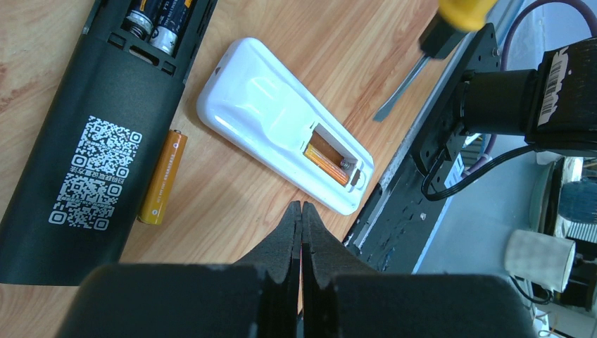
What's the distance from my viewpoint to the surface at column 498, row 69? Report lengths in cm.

Roughly 37.4 cm

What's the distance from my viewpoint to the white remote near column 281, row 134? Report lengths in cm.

Roughly 15.8 cm

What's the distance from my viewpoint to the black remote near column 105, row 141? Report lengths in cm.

Roughly 11.2 cm

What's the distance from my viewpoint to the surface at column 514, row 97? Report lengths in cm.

Roughly 27.0 cm

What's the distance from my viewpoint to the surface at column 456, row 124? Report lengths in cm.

Roughly 31.0 cm

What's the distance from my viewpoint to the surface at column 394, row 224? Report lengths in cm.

Roughly 28.2 cm

